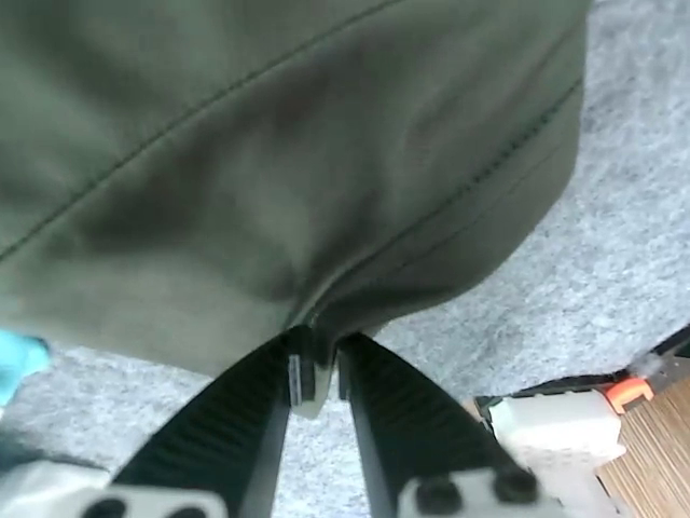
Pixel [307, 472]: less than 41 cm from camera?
Yes.
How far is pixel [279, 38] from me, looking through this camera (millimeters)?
I'd estimate 86 mm.
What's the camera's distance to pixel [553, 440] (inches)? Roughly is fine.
It's roughly 8 in from the lens.
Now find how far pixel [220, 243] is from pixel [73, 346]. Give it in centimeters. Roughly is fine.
~6 cm
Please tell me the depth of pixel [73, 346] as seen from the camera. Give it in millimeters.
About 133 mm.
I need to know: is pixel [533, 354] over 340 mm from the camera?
No.
